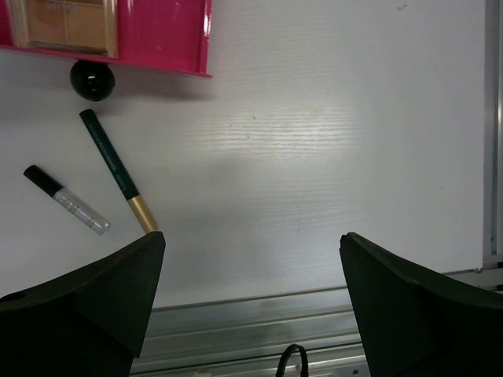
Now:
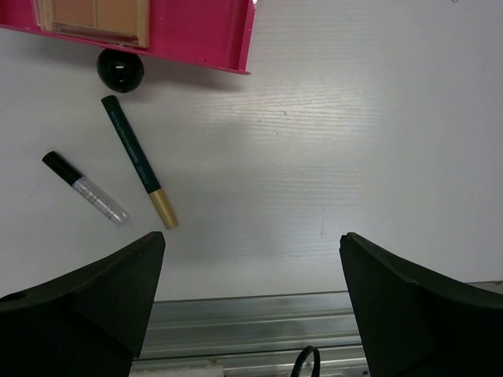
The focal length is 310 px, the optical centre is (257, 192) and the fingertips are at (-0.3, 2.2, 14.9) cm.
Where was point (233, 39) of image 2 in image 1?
[194, 48]
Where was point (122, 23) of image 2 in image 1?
[92, 39]
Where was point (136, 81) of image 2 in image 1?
[107, 90]
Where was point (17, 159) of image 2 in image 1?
out of view
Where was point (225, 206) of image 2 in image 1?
[203, 210]
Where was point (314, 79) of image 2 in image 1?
[279, 84]
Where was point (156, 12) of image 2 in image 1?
[123, 29]
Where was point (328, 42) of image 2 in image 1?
[290, 51]
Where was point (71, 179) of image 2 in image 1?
[51, 191]
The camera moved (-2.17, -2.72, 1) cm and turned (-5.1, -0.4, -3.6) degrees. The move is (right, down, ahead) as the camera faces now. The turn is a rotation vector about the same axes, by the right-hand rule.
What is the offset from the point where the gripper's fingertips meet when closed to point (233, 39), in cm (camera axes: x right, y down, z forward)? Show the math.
Match in image 1: (194, 48)
Lens distortion: small
Without the rotation = (194, 48) rotated by (5.1, 0.4, 3.6) degrees = (204, 9)
Disparity in y = 9 - 39 = -30 px
Pixels from centre = 9 - 192 = -183 px
Depth = (focal length × move down - pixels from centre × move ahead) / disparity = (310 × (-2.72) - (-183) × 1) / (-30) = (-843.2 - (-183)) / (-30) = -660.2 / (-30) = 22.0 cm
Right of the camera = (x - centre x) × depth / focal length = (233 - 257) × 22.0 / 310 = -1.7 cm
Down from the camera = (y - centre y) × depth / focal length = (39 - 192) × 22.0 / 310 = -10.9 cm
From the fingertips = (right, down, depth) - fingertips = (-1.7, -10.9, 22.0) - (-0.3, 2.2, 14.9) = (-1.4, -13.1, 7.1) cm
Would closing now pinch that exact spot? no
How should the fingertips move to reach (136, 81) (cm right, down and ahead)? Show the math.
Match in image 1: (107, 90)
Lens distortion: small
Without the rotation = (107, 90) rotated by (5.1, 0.4, 3.6) degrees = (112, 49)
Disparity in y = 49 - 81 = -32 px
Pixels from centre = 49 - 192 = -143 px
Depth = (focal length × move down - pixels from centre × move ahead) / disparity = (310 × (-2.72) - (-143) × 1) / (-32) = (-843.2 - (-143)) / (-32) = -700.2 / (-32) = 21.9 cm
Right of the camera = (x - centre x) × depth / focal length = (136 - 257) × 21.9 / 310 = -8.5 cm
Down from the camera = (y - centre y) × depth / focal length = (81 - 192) × 21.9 / 310 = -7.8 cm
From the fingertips = (right, down, depth) - fingertips = (-8.5, -7.8, 21.9) - (-0.3, 2.2, 14.9) = (-8.2, -10.0, 7.0) cm
Would closing now pinch that exact spot? no
